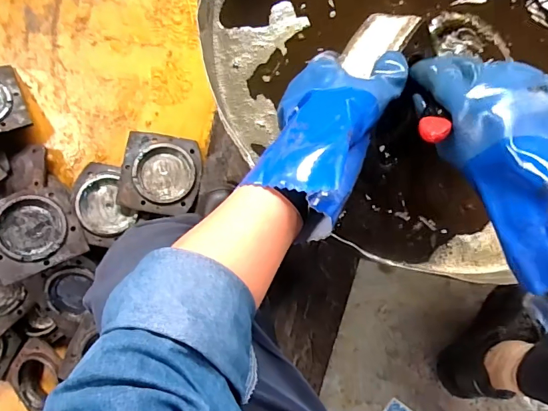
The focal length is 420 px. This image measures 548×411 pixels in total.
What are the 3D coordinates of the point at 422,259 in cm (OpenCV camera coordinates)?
(17.0, 6.3, 50.2)

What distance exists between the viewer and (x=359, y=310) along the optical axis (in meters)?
0.79

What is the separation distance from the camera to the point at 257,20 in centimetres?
52.3

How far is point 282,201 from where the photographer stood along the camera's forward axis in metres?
0.32

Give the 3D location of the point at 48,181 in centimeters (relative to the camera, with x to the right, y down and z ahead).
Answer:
(-45.9, -4.9, 83.5)

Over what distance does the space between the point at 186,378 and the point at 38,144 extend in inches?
31.17

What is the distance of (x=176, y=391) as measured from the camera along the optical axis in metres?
0.23

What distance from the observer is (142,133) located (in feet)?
2.70

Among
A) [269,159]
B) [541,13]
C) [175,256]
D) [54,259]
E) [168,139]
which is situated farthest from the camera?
[168,139]

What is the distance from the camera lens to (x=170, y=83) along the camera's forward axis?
2.779 ft

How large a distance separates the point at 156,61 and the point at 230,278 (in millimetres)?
689

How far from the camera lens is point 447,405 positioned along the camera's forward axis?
777 mm

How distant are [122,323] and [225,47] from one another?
14.54 inches

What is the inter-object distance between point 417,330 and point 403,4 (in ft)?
1.80

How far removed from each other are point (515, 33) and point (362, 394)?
2.029ft

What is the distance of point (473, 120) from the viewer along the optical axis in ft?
1.17

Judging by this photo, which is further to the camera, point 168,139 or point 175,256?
point 168,139

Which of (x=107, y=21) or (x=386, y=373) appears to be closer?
(x=386, y=373)

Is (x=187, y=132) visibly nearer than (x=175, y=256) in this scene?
No

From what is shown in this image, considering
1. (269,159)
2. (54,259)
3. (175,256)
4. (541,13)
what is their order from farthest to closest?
(54,259) → (541,13) → (269,159) → (175,256)

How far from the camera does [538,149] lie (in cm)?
33.1

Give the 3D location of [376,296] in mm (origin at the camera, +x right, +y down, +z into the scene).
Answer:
(186, 170, 787)

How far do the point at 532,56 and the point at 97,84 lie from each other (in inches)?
29.72
